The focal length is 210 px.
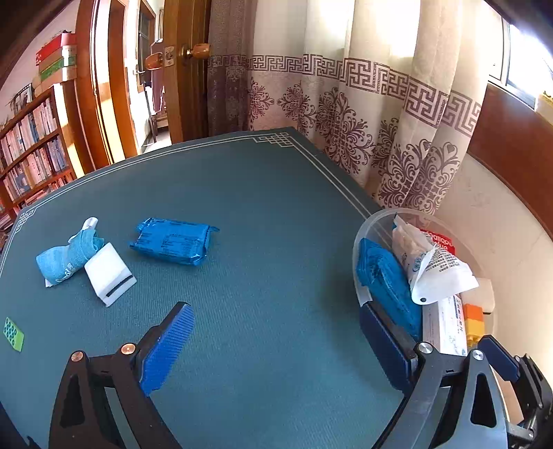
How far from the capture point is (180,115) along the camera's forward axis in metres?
0.44

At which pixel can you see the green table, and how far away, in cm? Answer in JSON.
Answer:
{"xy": [263, 207], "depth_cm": 27.3}

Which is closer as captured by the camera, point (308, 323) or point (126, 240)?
point (308, 323)

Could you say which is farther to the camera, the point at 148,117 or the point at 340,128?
the point at 148,117

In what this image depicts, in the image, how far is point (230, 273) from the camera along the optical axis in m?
0.21

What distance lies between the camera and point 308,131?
1.380ft

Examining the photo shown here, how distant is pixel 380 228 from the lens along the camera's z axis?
9.11 inches

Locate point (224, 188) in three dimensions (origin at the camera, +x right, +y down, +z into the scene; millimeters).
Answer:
(-77, -80, 293)

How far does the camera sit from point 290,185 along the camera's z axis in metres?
0.31

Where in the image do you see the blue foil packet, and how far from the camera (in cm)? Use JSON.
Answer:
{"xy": [175, 244], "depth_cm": 19.6}

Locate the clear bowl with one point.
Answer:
(359, 294)

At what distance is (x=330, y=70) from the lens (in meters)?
0.33

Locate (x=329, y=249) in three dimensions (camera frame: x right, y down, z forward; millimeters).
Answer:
(59, 7, 237)

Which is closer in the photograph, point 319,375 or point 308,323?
point 319,375

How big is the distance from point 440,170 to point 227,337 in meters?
0.31

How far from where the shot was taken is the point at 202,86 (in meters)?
0.60

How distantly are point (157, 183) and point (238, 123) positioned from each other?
57.9cm

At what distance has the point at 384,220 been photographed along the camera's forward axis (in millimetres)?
235

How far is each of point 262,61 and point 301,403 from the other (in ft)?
2.24

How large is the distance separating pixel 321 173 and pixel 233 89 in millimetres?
586
